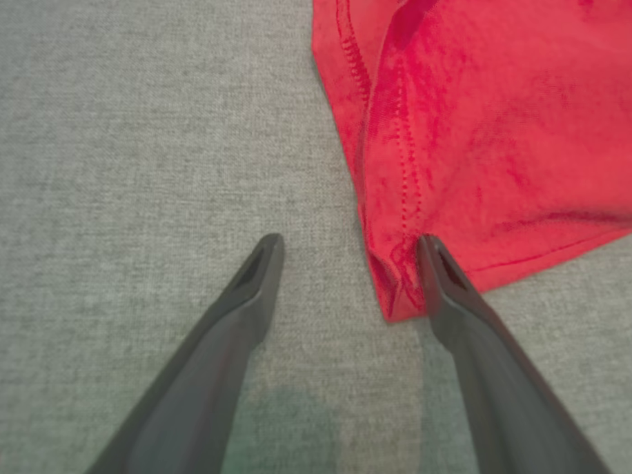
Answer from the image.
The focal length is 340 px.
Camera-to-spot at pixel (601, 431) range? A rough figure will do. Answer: 9 centimetres
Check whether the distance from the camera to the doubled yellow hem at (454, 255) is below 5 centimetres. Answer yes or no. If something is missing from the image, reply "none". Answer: none
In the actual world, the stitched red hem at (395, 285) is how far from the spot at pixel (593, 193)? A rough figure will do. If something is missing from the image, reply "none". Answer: 7 centimetres
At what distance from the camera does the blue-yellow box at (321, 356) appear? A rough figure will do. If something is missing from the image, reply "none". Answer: none
